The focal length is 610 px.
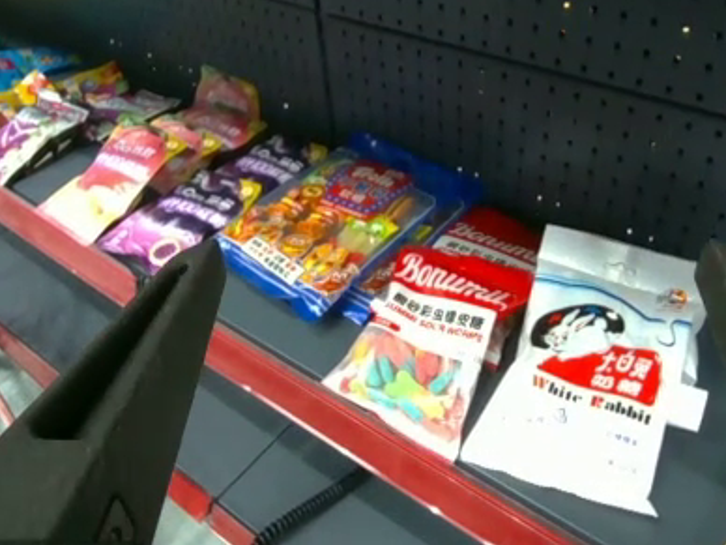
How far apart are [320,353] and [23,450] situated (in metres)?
0.465

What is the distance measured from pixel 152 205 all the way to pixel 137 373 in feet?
2.136

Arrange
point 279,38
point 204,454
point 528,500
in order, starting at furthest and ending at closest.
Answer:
1. point 204,454
2. point 279,38
3. point 528,500

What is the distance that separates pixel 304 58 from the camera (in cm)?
73.2

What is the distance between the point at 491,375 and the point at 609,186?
8.85 inches

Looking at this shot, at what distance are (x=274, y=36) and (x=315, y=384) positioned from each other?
1.445ft

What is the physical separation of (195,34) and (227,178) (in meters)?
0.241

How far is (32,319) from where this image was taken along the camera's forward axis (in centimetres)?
118.4

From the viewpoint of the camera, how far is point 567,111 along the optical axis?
556 millimetres

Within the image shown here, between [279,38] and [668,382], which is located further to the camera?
[279,38]

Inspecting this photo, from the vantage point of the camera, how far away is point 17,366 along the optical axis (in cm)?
116.8

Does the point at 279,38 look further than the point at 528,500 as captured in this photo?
Yes

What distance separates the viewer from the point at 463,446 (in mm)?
457

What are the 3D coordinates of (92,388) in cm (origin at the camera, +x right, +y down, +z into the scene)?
(-3.8, 1.7, 9.1)

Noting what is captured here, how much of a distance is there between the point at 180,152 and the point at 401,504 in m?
0.544

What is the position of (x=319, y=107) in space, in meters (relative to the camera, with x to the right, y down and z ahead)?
(-0.051, -0.200, 0.766)

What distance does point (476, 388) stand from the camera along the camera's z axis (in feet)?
1.603

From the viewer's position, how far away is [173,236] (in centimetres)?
64.9

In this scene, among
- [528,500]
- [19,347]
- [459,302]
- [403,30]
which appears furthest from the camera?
[19,347]

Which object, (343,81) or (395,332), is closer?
(395,332)

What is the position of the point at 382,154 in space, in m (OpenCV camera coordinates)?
(0.024, -0.131, 0.694)

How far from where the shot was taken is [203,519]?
91.6 cm

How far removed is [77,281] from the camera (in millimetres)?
1234
